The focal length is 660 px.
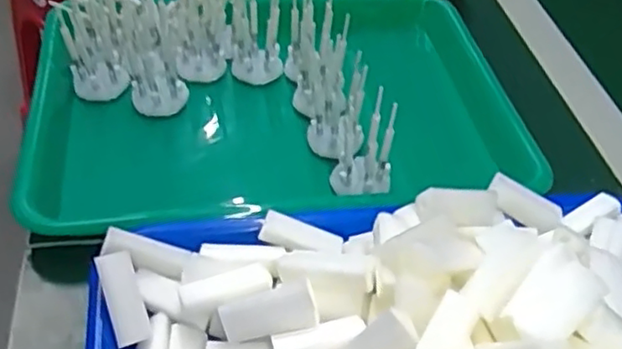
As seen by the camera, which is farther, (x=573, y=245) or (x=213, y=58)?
(x=213, y=58)

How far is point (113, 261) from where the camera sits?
0.330m

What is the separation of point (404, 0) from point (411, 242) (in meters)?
0.304

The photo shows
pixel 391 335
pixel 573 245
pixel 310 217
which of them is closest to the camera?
pixel 391 335

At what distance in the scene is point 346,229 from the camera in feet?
1.255

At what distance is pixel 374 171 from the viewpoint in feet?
1.386

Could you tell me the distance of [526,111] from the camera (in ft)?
2.110

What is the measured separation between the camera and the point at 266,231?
1.193 ft

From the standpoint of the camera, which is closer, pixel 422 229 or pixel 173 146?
pixel 422 229

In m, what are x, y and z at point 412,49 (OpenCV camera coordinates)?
(0.088, -0.109, 0.577)

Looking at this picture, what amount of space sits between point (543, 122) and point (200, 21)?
0.343 metres

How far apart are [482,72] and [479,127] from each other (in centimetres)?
5.2

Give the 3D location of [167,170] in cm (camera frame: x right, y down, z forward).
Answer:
(-10.1, -0.3, 46.7)

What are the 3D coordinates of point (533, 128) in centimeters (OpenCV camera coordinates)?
(22.0, -4.5, 64.7)

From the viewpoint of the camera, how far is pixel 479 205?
37.4 cm

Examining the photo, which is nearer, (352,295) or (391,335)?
(391,335)

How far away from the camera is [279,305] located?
1.036ft

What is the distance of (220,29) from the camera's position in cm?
53.3

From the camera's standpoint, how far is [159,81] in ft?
1.597

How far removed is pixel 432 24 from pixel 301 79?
15.5 cm

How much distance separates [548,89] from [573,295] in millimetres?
370

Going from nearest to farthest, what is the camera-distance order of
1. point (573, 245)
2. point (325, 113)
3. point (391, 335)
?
point (391, 335) → point (573, 245) → point (325, 113)

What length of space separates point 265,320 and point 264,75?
0.769ft
